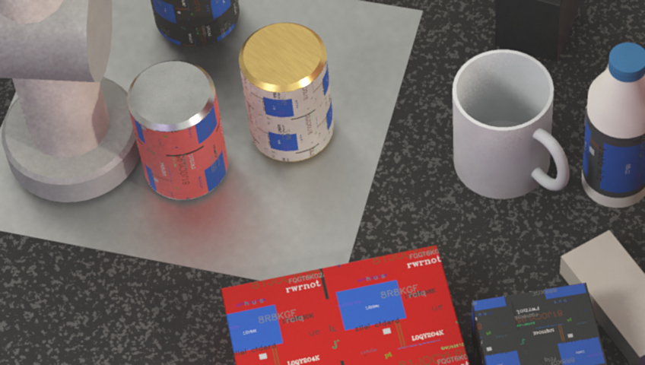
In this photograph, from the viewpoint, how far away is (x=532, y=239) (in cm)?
167.7

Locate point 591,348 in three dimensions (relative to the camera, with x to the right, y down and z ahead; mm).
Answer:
(210, 130, 1545)

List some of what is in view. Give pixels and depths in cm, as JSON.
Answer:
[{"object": "bottle", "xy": [616, 130], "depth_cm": 159.8}, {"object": "can", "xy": [178, 129], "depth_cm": 163.3}]

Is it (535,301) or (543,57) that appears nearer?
(535,301)

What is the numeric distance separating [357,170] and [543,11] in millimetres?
214

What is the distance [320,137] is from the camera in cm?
172.1

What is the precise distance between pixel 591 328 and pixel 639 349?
5.3 centimetres

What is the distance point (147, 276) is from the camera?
168.1 centimetres

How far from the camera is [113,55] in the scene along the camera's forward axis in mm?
1817

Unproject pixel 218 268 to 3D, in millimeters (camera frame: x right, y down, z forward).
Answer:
(-88, 73, 1680)

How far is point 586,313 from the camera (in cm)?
156.3

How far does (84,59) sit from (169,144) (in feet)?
0.383

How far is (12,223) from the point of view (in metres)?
1.719

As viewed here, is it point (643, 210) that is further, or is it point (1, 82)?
point (1, 82)

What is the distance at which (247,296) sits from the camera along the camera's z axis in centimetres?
159.7

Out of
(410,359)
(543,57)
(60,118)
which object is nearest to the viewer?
(410,359)

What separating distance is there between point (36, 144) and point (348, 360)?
0.357 meters

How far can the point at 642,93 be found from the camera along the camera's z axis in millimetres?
1579
